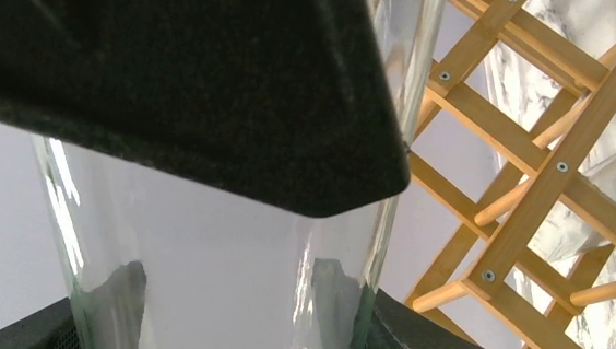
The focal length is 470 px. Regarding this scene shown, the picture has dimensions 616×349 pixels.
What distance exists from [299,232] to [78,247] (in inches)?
1.28

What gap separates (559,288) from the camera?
437mm

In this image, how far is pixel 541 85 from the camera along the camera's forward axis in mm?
626

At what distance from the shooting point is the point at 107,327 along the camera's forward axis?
0.238 ft

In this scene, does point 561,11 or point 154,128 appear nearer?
point 154,128

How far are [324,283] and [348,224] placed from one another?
0.01m

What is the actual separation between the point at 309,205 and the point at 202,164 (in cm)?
1.4

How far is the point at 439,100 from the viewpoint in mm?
372

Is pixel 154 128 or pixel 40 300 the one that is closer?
pixel 154 128

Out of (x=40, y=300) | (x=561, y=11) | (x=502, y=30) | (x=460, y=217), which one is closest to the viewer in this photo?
(x=502, y=30)

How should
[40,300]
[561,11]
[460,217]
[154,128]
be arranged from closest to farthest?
1. [154,128]
2. [460,217]
3. [40,300]
4. [561,11]

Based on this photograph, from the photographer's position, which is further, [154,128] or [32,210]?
[32,210]

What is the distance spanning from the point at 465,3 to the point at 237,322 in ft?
1.40

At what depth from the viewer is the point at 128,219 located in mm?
61

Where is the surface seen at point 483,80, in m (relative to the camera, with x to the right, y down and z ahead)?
(0.257, -0.138, 0.747)

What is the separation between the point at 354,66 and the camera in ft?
0.16

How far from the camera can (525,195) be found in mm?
339

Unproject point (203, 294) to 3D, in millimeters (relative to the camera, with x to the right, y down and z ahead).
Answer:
(-16, 18, 69)

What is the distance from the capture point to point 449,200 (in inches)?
17.91

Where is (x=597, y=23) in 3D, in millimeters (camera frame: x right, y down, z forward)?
(301, -156, 543)

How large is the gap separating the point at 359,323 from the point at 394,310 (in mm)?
13

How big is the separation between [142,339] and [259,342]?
0.02 m

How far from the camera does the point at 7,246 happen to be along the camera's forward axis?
0.55 metres
